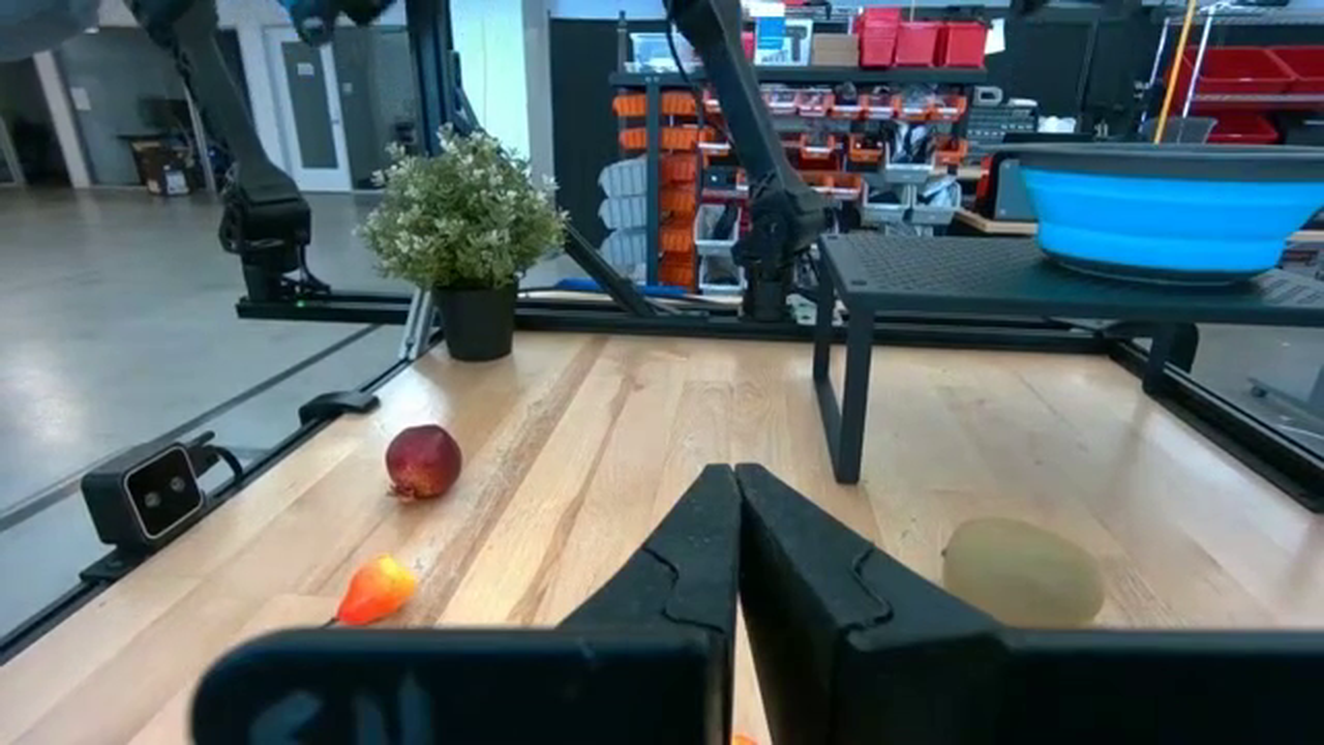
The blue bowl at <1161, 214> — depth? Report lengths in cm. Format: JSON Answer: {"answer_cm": 40.3}
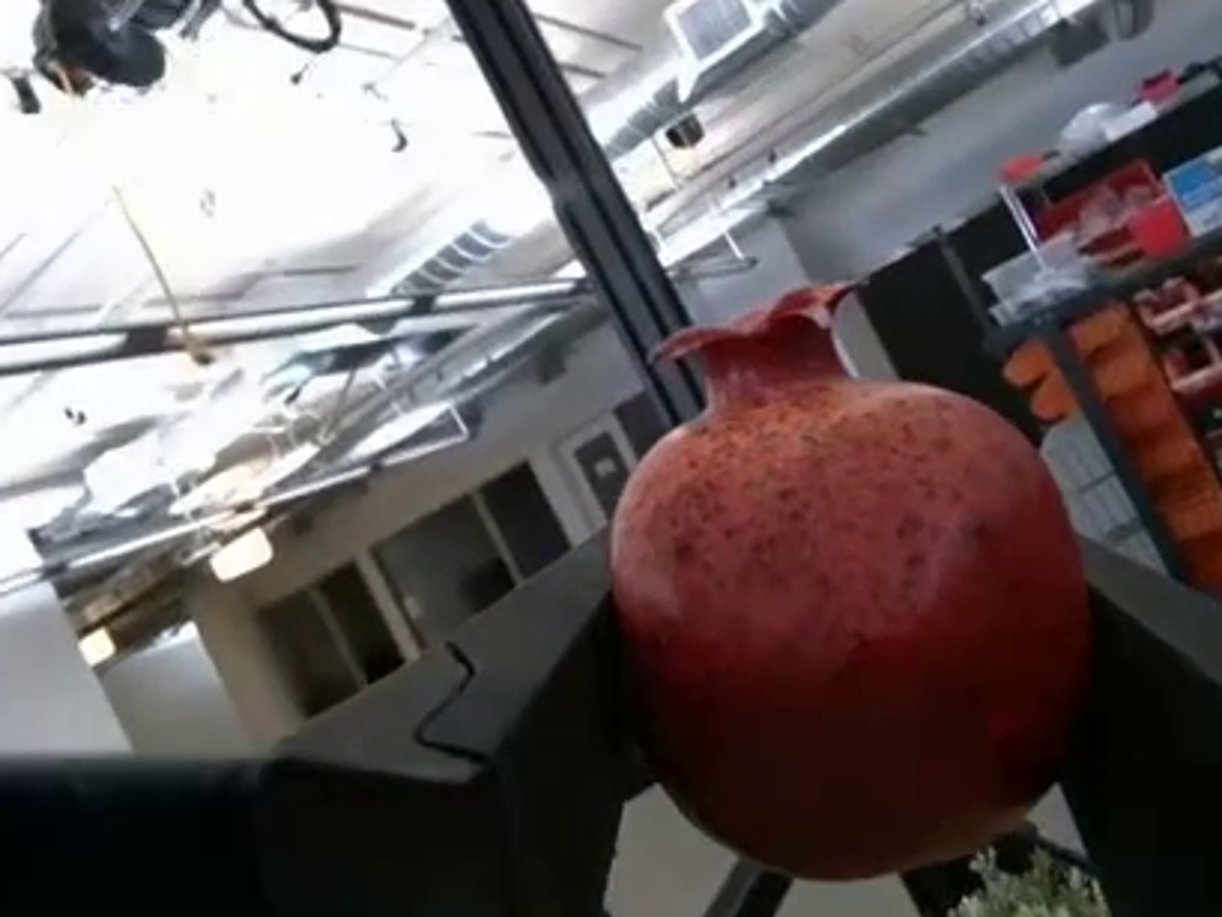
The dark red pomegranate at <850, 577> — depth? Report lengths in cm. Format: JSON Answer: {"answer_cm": 8.0}
